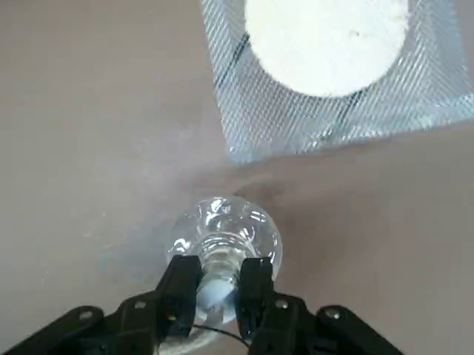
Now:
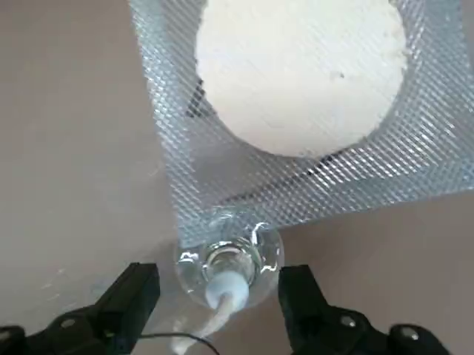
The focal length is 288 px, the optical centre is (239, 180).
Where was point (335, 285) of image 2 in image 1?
[342, 242]
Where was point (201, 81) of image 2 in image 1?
[248, 35]
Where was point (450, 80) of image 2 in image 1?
[442, 38]
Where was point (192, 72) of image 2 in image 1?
[241, 27]
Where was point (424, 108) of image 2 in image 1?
[421, 59]
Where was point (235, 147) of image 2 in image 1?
[274, 88]
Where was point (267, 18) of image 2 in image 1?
out of view
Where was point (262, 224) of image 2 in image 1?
moved
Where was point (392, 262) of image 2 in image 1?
[393, 222]
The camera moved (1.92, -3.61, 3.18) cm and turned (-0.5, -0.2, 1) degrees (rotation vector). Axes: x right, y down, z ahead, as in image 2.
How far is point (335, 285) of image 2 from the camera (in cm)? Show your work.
Match in image 1: (342, 242)
Lens distortion: small
Without the rotation = (342, 242) rotated by (0.5, 0.2, -1) degrees = (344, 238)
Disparity in y = 238 − 285 = -47 px
Pixels from centre = 238 − 180 = 58 px
Depth = (focal length × move down − pixels from centre × move ahead) ÷ disparity = (288 × (-3.61) − 58 × 3.18) ÷ (-47) = (-1039.68 − 184.44) ÷ (-47) = -1224.12 ÷ (-47) = 26.0 cm
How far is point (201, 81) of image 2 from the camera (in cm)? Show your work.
Match in image 1: (248, 35)
Lens distortion: small
Without the rotation = (248, 35) rotated by (0.5, 0.2, -1) degrees = (246, 32)
Disparity in y = 32 − 81 = -49 px
Pixels from centre = 32 − 180 = -148 px
Depth = (focal length × move down − pixels from centre × move ahead) ÷ disparity = (288 × (-3.61) − (-148) × 3.18) ÷ (-49) = (-1039.68 − (-470.64)) ÷ (-49) = -569.04 ÷ (-49) = 11.6 cm
